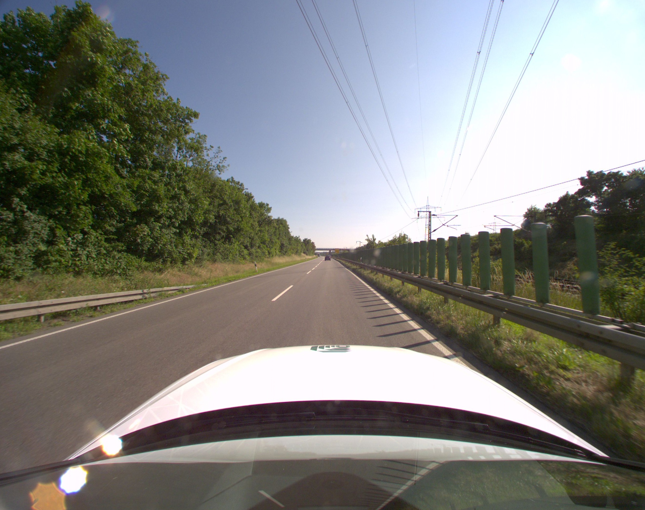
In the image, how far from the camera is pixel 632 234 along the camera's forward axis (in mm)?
25679

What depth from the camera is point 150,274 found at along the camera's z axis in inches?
529

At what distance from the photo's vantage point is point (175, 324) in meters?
5.48

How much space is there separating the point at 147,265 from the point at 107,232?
2326 millimetres

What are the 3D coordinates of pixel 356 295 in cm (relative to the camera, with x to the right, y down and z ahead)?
(108, 153, 884)

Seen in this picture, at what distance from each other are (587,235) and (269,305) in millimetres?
6886

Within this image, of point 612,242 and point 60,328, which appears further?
point 612,242

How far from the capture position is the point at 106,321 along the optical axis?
5.84 metres

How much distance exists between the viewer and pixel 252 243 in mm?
33115

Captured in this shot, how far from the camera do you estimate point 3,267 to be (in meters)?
7.46

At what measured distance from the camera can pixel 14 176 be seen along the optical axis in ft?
25.1

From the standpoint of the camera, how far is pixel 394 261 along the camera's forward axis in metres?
11.7

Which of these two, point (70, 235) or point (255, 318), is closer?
point (255, 318)

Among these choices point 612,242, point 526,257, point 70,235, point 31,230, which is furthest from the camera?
point 526,257

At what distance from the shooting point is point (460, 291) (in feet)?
20.5

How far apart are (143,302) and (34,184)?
5386 mm

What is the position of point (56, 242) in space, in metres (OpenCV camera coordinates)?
(-11.07, -0.45, 9.87)

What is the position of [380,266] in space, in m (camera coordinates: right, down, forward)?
(3.40, 0.83, 15.33)

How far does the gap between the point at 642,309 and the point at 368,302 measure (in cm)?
556

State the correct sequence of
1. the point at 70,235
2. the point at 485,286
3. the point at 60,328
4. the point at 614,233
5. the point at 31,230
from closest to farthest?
the point at 485,286
the point at 60,328
the point at 31,230
the point at 70,235
the point at 614,233

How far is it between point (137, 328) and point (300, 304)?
4.04 metres

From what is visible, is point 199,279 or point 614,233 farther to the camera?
point 614,233

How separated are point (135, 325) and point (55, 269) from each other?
6828mm
